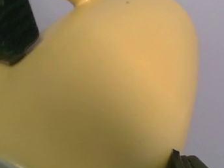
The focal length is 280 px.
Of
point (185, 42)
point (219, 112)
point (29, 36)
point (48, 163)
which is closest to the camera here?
point (48, 163)

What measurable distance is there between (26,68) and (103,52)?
2.4cm

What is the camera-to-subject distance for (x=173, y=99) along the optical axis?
0.097 metres

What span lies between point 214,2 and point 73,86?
416mm

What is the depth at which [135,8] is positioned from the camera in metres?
0.110

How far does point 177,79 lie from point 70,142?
0.049 m

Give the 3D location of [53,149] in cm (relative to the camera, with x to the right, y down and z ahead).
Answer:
(-1.4, 1.6, 6.9)

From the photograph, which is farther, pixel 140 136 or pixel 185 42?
pixel 185 42

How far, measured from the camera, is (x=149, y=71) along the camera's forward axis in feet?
0.306

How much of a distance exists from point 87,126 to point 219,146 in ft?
1.653

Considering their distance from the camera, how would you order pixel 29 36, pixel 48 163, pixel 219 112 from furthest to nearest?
pixel 219 112, pixel 29 36, pixel 48 163

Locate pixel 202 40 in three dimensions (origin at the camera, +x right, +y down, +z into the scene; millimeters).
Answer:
(152, -74, 460)

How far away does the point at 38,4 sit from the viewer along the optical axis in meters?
0.513

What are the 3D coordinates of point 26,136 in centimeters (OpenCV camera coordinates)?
(-2.0, 1.2, 6.9)

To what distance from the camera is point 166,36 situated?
10.8 cm

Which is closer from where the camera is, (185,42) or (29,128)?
(29,128)

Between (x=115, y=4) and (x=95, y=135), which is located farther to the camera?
(x=115, y=4)

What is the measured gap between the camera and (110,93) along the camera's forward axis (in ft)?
0.269

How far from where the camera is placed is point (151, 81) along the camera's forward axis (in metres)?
0.092

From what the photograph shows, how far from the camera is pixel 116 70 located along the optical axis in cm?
8.7

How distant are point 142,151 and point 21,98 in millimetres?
36

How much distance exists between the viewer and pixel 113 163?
0.074 meters

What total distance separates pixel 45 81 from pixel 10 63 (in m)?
0.016
